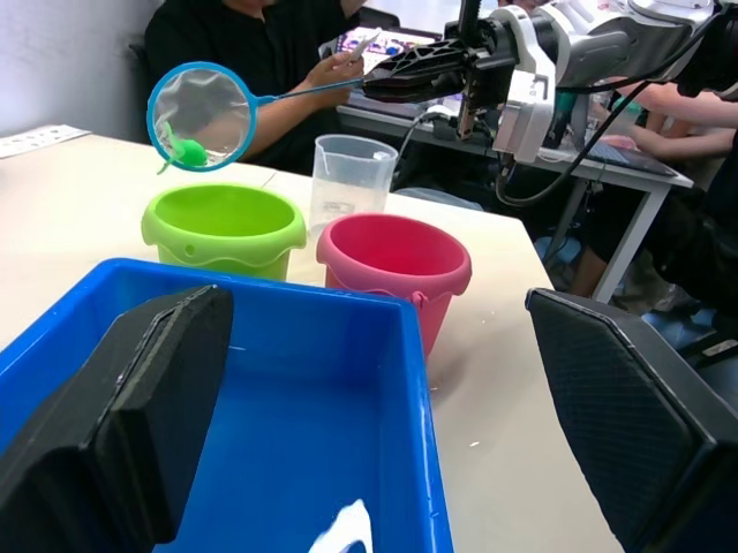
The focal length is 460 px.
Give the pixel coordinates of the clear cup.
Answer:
(348,180)

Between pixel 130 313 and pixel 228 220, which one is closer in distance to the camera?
pixel 130 313

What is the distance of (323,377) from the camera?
12.30 inches

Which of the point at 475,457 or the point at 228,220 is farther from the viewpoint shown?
the point at 228,220

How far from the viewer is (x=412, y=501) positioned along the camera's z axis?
0.18 metres

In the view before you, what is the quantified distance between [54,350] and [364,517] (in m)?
0.18

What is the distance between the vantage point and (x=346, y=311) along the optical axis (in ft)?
0.97

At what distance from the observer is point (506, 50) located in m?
0.32

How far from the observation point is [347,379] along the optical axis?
1.026ft

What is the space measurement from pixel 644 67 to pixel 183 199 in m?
0.39

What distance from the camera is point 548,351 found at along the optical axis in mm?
93

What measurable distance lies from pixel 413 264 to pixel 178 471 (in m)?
0.35

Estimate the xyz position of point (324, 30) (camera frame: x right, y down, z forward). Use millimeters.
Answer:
(-87, -536, 990)

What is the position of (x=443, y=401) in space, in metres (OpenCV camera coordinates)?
(0.060, 0.097, 0.346)

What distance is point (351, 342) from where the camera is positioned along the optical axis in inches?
11.96

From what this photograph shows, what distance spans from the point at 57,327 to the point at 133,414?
8.57 inches

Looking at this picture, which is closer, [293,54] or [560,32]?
[560,32]

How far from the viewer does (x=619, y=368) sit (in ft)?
0.23
